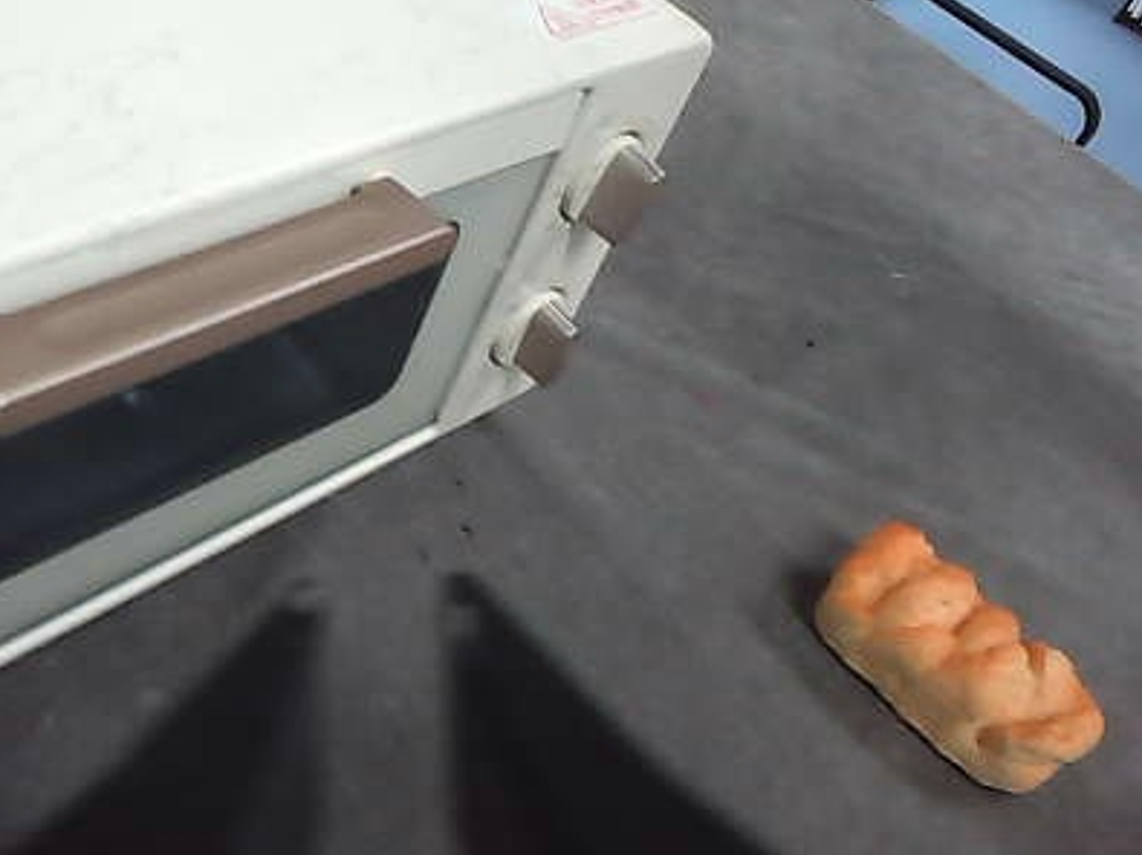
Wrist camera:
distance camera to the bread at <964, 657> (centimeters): 49
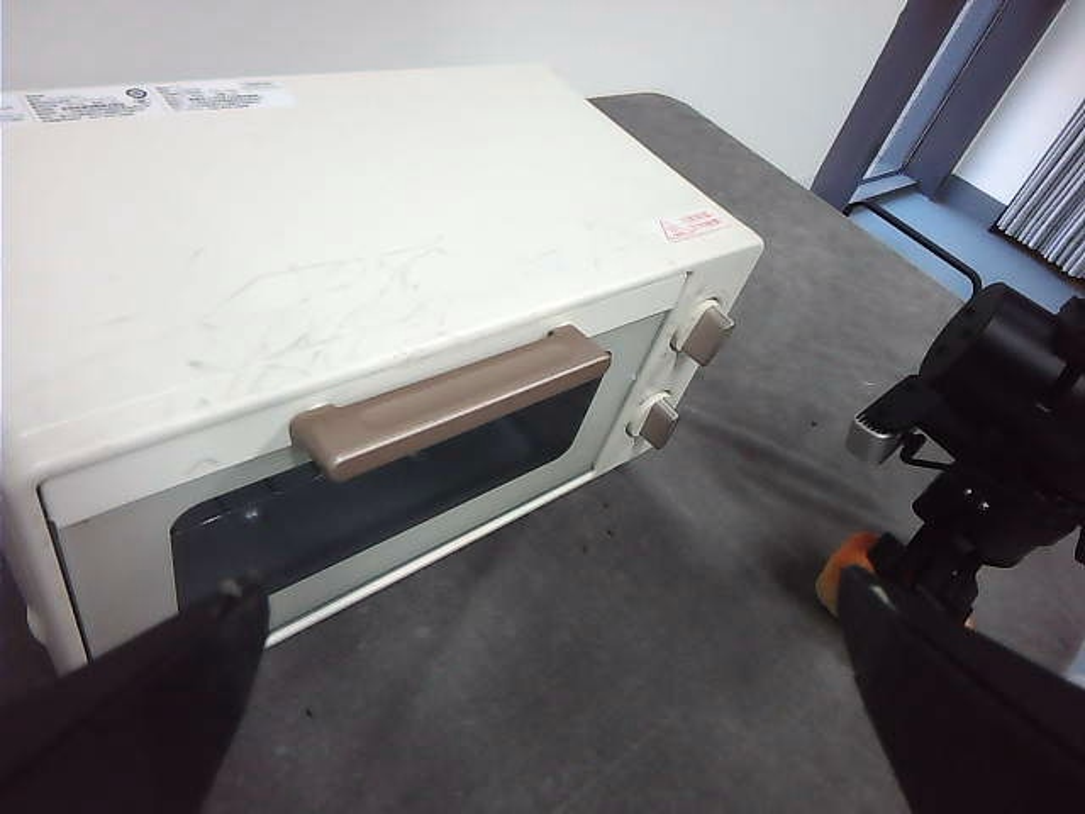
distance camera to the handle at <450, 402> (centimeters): 29
